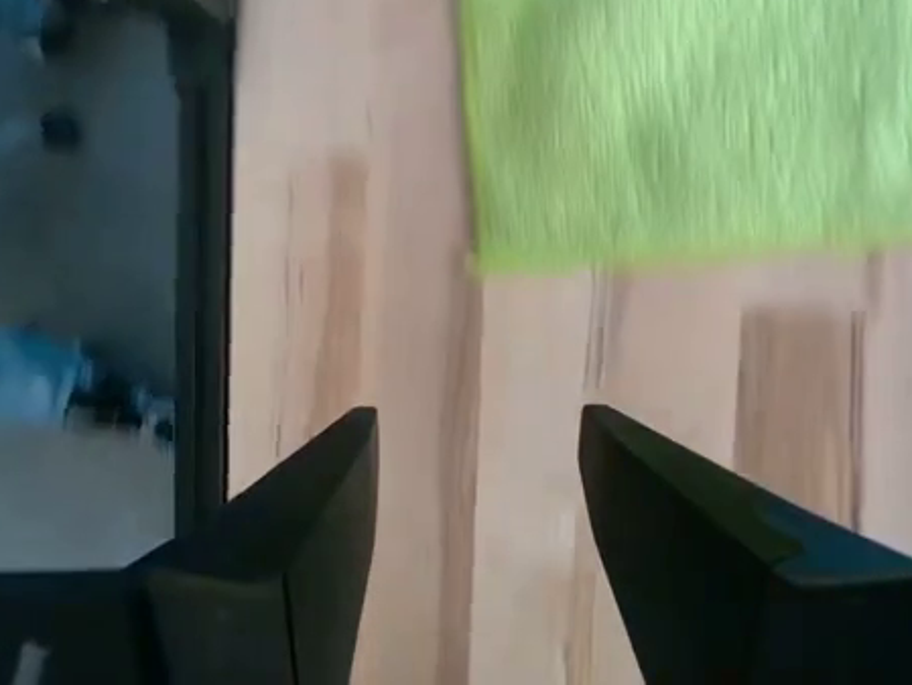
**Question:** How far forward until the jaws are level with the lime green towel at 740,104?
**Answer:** ~5.3 in

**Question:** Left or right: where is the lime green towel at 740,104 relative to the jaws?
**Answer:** right

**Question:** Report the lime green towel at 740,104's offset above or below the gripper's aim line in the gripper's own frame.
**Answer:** up by 1.9 in

